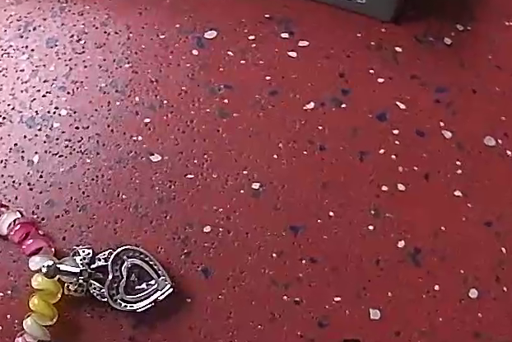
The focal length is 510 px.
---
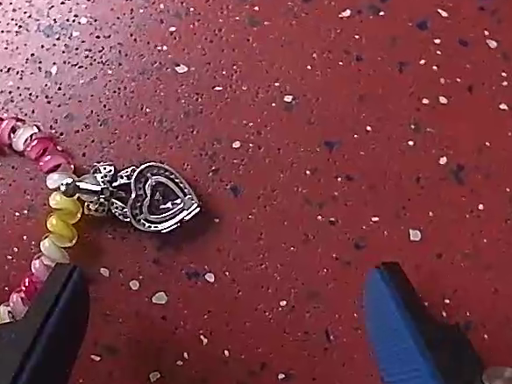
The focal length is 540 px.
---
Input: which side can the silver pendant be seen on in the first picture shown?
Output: Left
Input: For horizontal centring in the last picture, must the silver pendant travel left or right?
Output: Right
